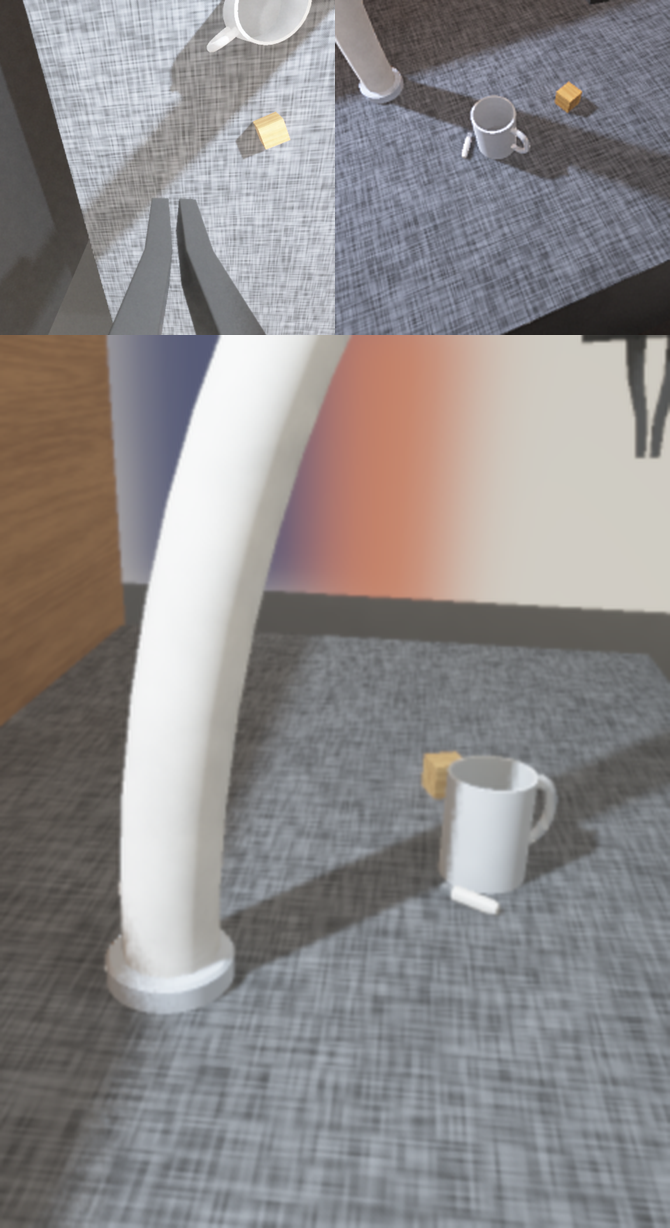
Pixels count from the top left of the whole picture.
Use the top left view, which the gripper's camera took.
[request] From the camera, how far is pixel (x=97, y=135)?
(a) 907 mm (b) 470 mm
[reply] (b) 470 mm
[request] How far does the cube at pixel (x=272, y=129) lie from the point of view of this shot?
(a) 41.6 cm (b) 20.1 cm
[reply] (a) 41.6 cm
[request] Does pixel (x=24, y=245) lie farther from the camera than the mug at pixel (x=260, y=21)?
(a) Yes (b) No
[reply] (a) Yes
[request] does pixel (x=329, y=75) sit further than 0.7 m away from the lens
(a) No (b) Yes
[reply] (a) No
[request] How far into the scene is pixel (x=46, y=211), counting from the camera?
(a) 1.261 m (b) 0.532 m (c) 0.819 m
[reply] (c) 0.819 m
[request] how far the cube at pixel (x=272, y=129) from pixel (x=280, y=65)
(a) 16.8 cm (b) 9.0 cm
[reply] (b) 9.0 cm
